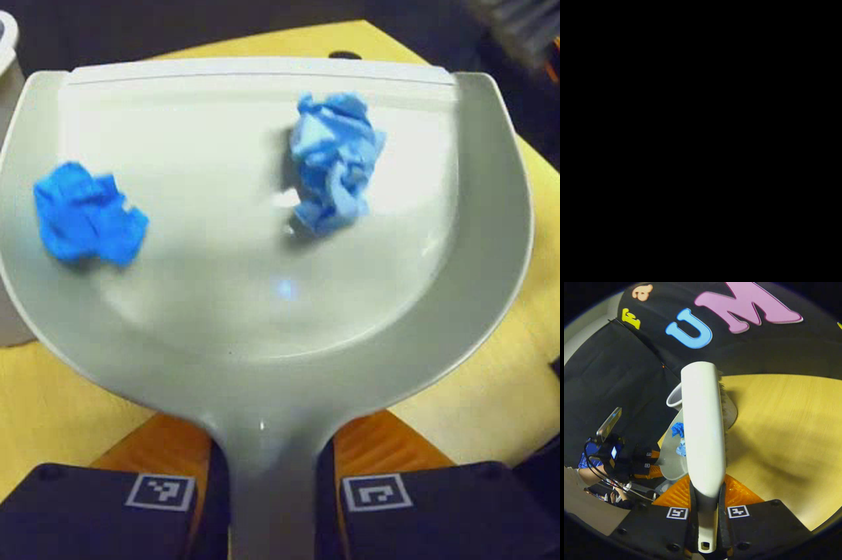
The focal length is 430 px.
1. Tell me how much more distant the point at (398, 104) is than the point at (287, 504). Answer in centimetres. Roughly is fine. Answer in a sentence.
The extra depth of the point at (398, 104) over the point at (287, 504) is 4 cm.
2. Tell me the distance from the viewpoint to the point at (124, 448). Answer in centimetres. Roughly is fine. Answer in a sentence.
The photo places the point at (124, 448) at a depth of 10 cm.
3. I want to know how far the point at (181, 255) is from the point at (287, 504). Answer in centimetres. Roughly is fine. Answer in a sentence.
The straight-line distance between the point at (181, 255) and the point at (287, 504) is 10 cm.
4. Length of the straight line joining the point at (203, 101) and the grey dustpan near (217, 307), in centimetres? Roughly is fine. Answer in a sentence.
distance from the point at (203, 101) to the grey dustpan near (217, 307) is roughly 9 cm
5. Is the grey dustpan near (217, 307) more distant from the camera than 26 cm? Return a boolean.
false
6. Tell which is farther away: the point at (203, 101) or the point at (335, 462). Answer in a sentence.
When the point at (203, 101) and the point at (335, 462) are compared by camera distance, the farther is the point at (203, 101).
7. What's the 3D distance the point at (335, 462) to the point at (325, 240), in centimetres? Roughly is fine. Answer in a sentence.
In the real scene, the point at (335, 462) and the point at (325, 240) are separated by 9 cm, point to point.
